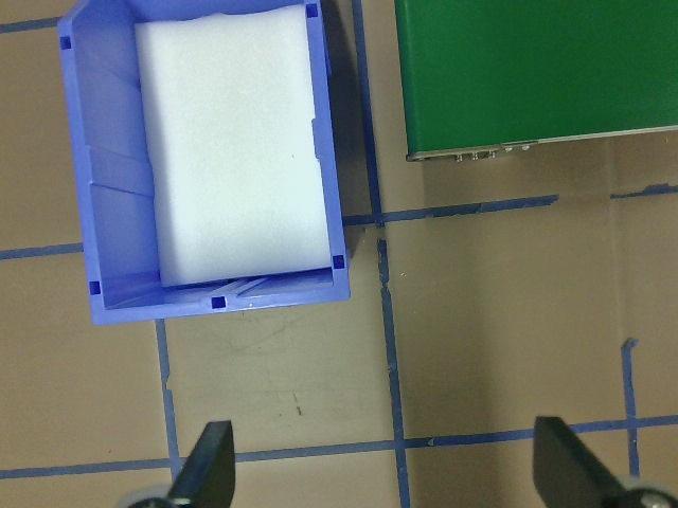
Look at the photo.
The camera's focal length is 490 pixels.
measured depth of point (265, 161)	481 mm
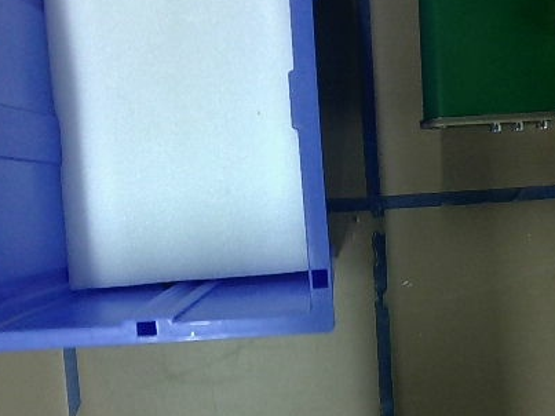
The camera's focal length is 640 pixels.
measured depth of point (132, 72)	455 mm
